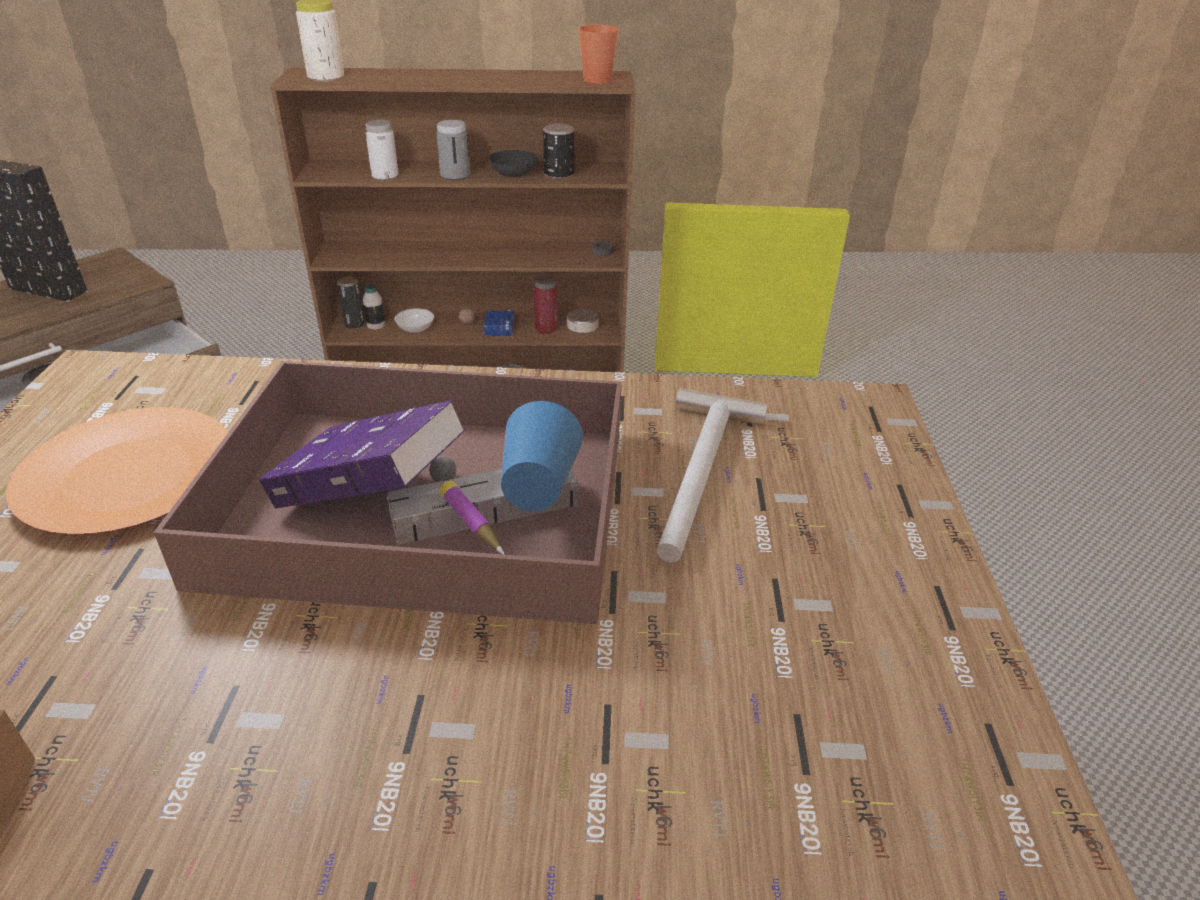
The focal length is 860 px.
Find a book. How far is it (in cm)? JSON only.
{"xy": [364, 456], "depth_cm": 81.5}
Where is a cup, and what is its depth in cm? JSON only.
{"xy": [539, 454], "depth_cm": 80.7}
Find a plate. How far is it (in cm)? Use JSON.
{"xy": [113, 470], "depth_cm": 94.9}
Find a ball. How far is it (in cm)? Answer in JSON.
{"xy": [442, 469], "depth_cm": 92.5}
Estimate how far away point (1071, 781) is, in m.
0.669
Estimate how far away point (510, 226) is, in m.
2.253
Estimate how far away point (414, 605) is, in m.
0.795
